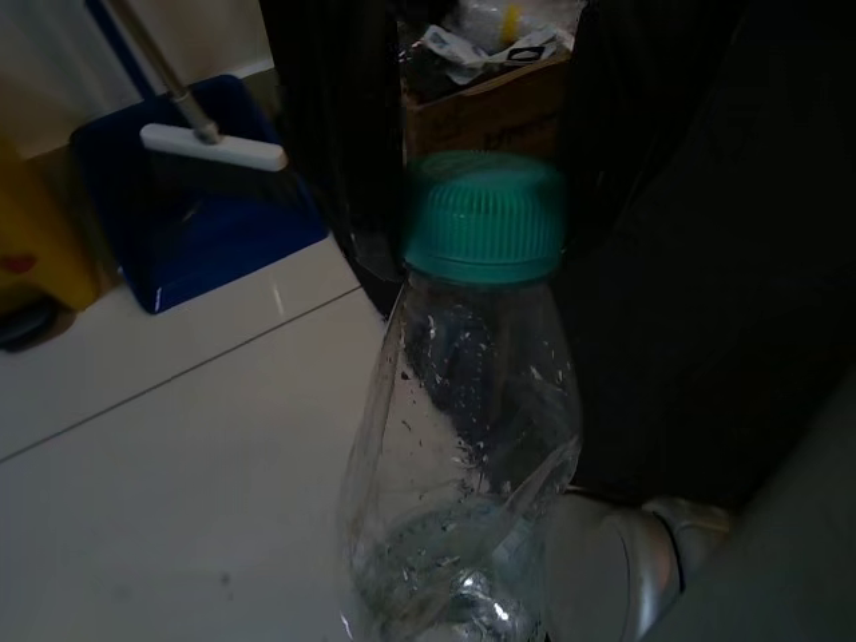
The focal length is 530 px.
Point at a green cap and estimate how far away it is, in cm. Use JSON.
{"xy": [486, 213], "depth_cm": 7.6}
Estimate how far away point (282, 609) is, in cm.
52.3
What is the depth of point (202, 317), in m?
0.70
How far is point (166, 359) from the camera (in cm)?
67.0
